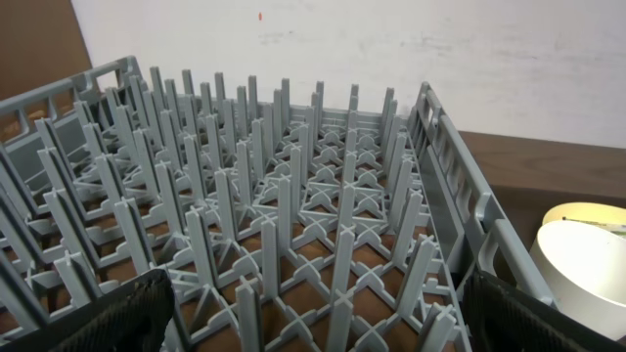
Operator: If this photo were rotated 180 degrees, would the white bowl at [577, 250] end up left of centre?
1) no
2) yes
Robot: 2
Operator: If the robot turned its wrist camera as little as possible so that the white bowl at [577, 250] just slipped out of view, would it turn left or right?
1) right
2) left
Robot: 2
